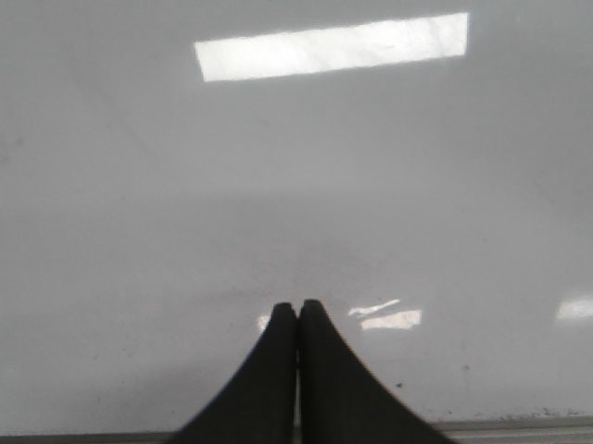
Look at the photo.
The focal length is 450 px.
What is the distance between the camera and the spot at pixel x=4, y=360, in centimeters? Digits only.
16.2
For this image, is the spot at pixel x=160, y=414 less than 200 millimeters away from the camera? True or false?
True
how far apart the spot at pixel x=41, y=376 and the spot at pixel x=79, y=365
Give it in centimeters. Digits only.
1.4
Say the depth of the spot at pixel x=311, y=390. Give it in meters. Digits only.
0.076
